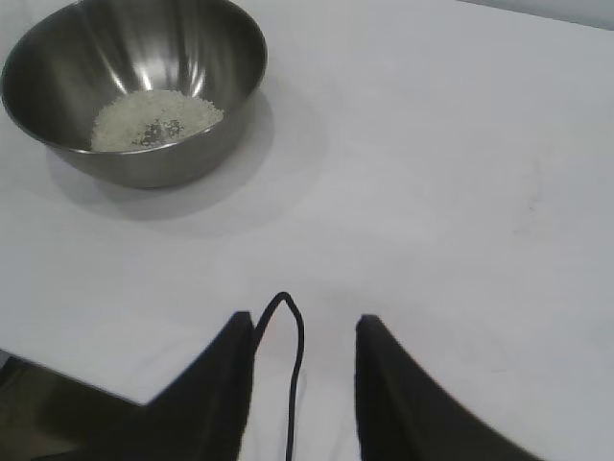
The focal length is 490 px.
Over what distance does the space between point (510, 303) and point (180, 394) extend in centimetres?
30.0

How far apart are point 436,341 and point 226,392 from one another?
259mm

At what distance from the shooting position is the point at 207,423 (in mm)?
73

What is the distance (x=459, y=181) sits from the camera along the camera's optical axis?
1.317 feet

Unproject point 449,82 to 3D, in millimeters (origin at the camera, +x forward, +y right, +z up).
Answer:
(473, 133, 132)

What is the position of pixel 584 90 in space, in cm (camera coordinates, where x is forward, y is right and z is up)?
(46.2, 25.5, 12.0)

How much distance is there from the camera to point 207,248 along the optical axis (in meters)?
0.367

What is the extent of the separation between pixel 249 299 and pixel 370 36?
0.316m

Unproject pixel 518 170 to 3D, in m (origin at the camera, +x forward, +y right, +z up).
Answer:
(0.407, 0.171, 0.041)

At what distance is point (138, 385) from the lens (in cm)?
30.7

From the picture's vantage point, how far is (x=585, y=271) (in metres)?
0.350

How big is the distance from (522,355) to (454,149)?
182 millimetres

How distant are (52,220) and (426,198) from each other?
11.43 inches

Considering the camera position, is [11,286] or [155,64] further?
[155,64]

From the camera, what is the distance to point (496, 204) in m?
0.387

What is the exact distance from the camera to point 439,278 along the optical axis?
0.349 metres

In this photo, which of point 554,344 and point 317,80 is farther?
point 317,80

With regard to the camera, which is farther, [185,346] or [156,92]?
[156,92]

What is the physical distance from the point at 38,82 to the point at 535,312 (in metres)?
0.394

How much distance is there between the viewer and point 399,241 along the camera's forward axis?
14.47 inches

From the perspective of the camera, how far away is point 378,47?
50.2cm
